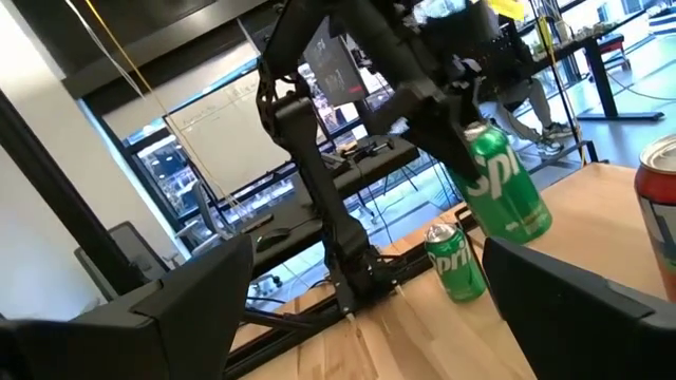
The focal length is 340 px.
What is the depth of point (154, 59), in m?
3.15
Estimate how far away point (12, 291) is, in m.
2.26
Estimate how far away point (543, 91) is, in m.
2.60
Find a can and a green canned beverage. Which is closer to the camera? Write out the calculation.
Can: at (447, 246), depth ≈ 51.2 cm
Green canned beverage: at (503, 200), depth ≈ 32.0 cm
Comparison: 32.0 < 51.2
Closer to the camera: green canned beverage
